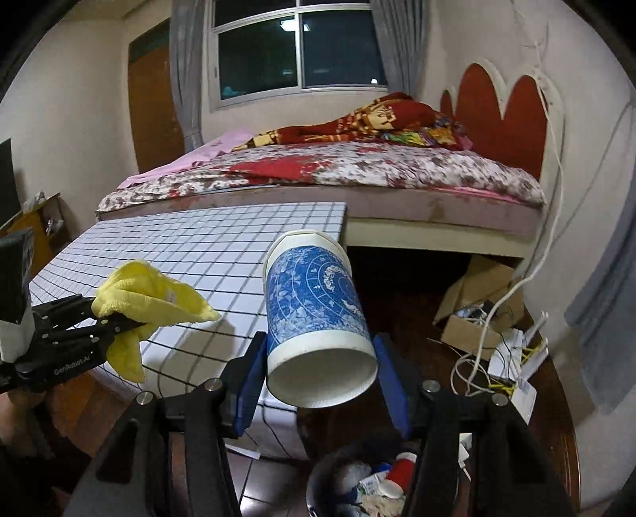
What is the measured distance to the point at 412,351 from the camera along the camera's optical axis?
736mm

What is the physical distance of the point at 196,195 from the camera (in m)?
0.720

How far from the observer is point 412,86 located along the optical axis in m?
1.423

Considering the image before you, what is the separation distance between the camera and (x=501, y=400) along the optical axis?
6.1 cm

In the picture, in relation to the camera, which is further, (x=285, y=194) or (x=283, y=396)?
(x=285, y=194)

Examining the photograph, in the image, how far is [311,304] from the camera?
0.349ft

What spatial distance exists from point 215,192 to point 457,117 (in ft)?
4.990

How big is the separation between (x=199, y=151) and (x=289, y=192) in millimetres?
1244

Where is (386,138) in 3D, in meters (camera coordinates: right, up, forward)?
(0.383, 0.781, 1.222)

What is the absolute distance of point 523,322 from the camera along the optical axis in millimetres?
704

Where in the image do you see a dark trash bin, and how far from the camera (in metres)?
(330, 469), 0.326 metres

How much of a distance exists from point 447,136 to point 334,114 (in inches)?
41.62

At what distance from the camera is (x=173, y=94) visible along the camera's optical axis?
1.516 m

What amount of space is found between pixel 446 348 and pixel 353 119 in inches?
58.83

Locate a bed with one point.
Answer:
(358, 175)

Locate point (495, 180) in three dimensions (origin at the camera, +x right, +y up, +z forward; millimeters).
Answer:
(539, 288, 571)

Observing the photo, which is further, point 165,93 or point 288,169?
point 165,93

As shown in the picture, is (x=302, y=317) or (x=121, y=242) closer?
(x=302, y=317)

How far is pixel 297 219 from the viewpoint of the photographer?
1.760 feet

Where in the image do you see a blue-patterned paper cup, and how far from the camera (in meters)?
(314, 314), 0.102 meters
